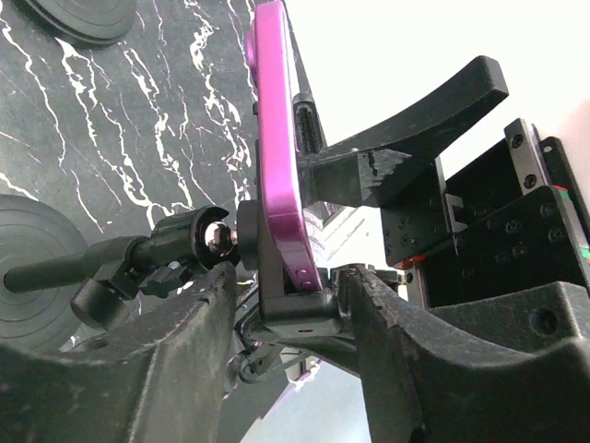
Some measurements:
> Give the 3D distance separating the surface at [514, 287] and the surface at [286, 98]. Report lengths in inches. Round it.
Just about 4 in.
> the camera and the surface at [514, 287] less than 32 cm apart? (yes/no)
Yes.
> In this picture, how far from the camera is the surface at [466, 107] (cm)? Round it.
16 cm or so.
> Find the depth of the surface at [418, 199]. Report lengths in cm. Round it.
Roughly 21 cm.
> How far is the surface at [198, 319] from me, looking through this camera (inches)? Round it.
4 in, roughly.
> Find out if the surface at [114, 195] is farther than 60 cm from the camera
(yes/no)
No.
